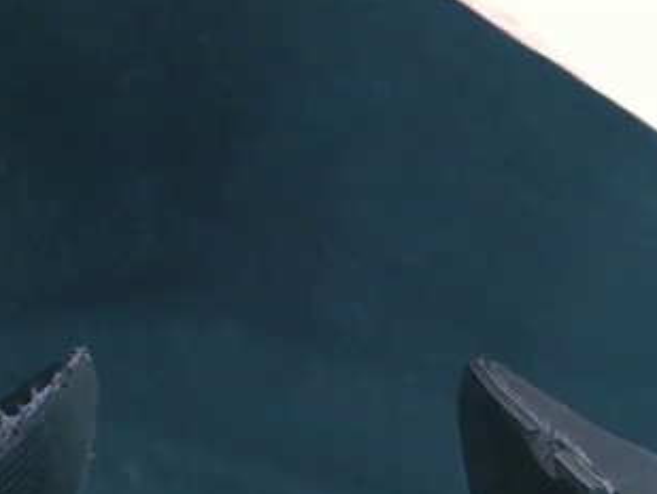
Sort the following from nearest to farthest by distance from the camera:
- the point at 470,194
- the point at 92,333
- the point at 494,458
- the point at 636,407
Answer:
the point at 494,458 < the point at 92,333 < the point at 470,194 < the point at 636,407

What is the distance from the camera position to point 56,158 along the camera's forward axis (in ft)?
0.599

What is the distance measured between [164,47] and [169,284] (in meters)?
0.055

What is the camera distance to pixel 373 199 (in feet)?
0.712

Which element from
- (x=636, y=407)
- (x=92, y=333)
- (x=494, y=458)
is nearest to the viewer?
(x=494, y=458)

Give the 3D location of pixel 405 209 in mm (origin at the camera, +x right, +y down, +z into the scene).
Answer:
(20, -10, 222)

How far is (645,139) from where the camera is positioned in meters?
0.252

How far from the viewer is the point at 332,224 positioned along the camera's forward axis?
0.213 metres

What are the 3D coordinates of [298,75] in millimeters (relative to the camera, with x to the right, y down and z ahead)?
(-7, -41, 203)

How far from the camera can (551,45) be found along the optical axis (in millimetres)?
233

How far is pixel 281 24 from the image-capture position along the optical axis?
0.199 meters

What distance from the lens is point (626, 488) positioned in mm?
88

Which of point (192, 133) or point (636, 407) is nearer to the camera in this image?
point (192, 133)

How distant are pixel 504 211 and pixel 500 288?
2.2cm

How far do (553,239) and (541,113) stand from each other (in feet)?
0.120

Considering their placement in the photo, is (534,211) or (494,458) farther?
(534,211)

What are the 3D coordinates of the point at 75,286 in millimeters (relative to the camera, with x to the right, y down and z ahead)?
(-58, 9, 189)

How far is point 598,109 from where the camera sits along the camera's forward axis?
0.243 m

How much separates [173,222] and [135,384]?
1.59 inches

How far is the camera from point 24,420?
10.9 cm

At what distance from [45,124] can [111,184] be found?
0.063 ft

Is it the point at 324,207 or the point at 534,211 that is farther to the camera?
the point at 534,211

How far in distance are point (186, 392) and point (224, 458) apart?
0.072ft
